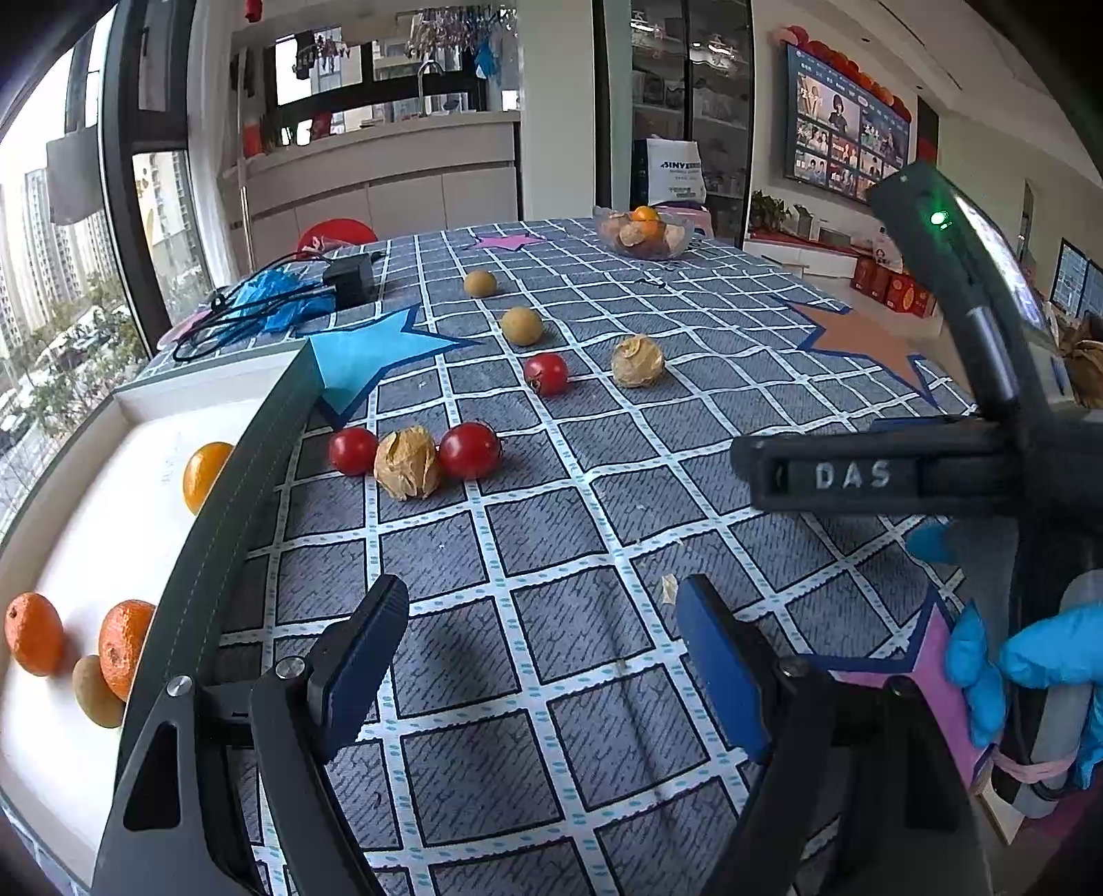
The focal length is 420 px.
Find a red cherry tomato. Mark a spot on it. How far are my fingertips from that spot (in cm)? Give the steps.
Where the fingertips would meet: at (540, 581), depth ≈ 13.1 cm
Red cherry tomato: at (469, 452), depth ≈ 15.9 cm
Ahead = object depth − fingertip depth = 15.9 − 13.1 = 2.8 cm
Right of the fingertips ≈ -2.7 cm
Down from the fingertips ≈ -4.2 cm
Total distance = √(ahead² + right² + down²) = √(2.8² + (-2.7)² + (-4.2)²) = 5.7 cm
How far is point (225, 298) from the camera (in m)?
0.408
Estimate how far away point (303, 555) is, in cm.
14.2
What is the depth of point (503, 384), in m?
0.227
